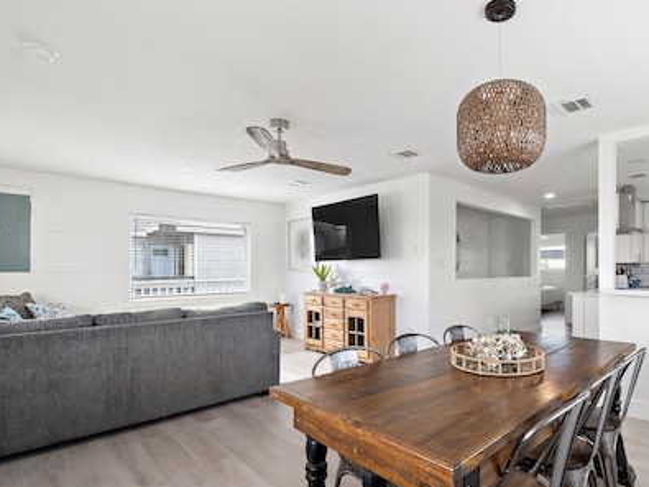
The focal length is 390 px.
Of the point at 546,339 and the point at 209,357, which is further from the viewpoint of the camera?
the point at 209,357

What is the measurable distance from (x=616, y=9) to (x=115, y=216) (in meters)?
6.35

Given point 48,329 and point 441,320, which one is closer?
point 48,329

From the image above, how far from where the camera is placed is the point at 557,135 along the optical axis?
126 inches

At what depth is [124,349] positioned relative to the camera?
337 centimetres

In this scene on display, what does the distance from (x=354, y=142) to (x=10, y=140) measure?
328 cm

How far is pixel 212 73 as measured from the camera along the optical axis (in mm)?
2675

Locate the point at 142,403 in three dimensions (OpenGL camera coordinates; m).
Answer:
(-1.37, -1.28, -3.40)

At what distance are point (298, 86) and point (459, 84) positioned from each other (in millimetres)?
1066

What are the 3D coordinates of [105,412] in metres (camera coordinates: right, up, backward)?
(-1.56, -1.27, -3.27)

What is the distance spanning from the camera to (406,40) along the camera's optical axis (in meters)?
2.05

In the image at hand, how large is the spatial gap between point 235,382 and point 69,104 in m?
2.57

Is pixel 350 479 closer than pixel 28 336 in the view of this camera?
Yes

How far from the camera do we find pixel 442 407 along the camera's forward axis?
135 cm

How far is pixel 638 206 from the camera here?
5.56 m

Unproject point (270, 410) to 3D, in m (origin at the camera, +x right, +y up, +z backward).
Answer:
(-0.43, -1.49, -3.59)

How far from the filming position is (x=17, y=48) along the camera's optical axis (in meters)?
2.60

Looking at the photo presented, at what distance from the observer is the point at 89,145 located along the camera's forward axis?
4.50 m

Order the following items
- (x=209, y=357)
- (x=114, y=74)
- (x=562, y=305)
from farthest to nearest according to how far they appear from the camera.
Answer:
(x=562, y=305) > (x=209, y=357) > (x=114, y=74)

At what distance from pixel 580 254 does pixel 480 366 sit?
25.6 ft

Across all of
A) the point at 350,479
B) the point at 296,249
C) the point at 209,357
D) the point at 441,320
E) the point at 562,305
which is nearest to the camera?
the point at 350,479

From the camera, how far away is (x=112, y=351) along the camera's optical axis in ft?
10.9

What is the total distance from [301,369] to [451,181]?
3.14m
